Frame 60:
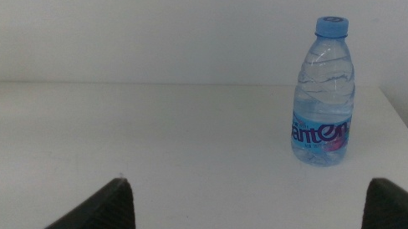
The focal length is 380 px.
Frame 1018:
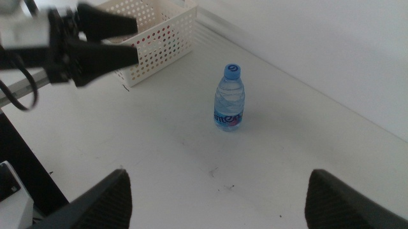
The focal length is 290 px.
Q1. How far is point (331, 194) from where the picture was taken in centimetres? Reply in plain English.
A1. It's 9.8 centimetres away.

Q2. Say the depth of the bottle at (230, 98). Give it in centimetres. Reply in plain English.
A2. About 58.2 centimetres from the camera.

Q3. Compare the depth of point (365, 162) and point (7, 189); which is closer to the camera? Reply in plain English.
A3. Point (7, 189) is closest.

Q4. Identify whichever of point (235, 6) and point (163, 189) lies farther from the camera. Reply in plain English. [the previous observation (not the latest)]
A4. Point (235, 6) lies farther out.

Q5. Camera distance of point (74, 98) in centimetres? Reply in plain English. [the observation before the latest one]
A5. Somewhere near 62.0 centimetres.

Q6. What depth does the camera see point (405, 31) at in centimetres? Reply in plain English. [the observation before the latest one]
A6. Somewhere near 57.0 centimetres.

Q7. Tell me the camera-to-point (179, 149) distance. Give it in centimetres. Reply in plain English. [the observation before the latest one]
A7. Looks like 48.3 centimetres.

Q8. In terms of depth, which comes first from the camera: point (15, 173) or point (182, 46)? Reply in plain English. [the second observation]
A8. Should be point (15, 173).

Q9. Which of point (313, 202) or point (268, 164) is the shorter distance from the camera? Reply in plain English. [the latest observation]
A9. Pretty sure it's point (313, 202).

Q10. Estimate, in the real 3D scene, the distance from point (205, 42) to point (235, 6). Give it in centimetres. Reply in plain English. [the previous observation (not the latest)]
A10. Around 7.8 centimetres, point to point.

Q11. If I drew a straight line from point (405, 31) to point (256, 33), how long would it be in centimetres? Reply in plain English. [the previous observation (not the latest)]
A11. My estimate is 23.0 centimetres.

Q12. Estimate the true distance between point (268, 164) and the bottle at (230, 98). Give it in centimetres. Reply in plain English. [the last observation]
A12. Roughly 16.7 centimetres in a straight line.

